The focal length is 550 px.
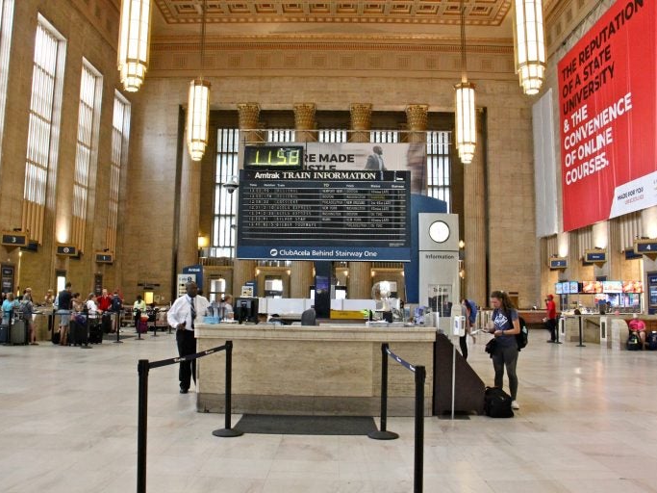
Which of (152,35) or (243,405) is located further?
(152,35)

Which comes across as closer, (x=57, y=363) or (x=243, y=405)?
(x=243, y=405)

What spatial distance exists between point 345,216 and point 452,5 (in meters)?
24.9

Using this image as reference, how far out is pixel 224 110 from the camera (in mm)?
34253

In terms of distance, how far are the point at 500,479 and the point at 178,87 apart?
99.7ft

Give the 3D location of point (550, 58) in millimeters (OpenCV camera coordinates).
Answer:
(11453, -9698, 28829)

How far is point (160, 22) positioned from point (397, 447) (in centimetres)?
3073

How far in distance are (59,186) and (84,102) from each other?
5248mm

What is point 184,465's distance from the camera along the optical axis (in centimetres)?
432

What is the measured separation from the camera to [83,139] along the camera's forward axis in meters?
26.1

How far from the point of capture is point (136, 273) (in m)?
30.3

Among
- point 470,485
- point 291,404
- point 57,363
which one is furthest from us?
point 57,363

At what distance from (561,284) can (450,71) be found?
13.5 metres

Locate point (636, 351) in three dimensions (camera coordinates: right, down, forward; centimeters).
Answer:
(840, 287, 1530)

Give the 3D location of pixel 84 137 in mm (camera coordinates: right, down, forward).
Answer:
(-11649, -5206, 26209)

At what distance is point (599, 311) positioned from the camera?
805 inches

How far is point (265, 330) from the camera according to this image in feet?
20.7

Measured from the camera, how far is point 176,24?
30.6 metres

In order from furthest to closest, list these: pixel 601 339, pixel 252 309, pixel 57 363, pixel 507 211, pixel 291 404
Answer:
pixel 507 211, pixel 601 339, pixel 57 363, pixel 252 309, pixel 291 404

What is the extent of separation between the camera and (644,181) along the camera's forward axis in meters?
19.2

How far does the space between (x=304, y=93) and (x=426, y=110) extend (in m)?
6.86

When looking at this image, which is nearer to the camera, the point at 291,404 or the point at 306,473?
the point at 306,473

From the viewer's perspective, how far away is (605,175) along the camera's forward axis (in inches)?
869
